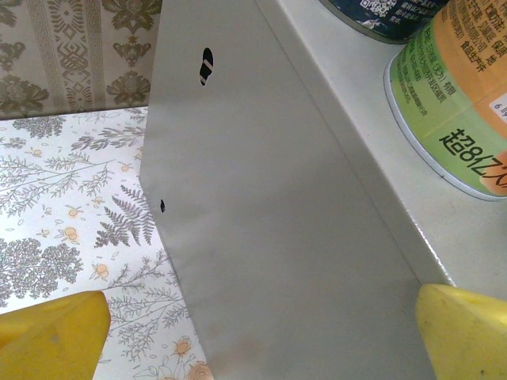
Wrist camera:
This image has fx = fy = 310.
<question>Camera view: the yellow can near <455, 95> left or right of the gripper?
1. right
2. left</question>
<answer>1. right</answer>
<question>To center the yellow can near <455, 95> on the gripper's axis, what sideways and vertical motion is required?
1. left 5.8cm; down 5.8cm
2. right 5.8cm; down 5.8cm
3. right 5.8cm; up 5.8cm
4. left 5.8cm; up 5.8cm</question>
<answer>3. right 5.8cm; up 5.8cm</answer>
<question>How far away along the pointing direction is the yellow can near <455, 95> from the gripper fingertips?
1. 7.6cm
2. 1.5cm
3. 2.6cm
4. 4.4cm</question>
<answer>3. 2.6cm</answer>
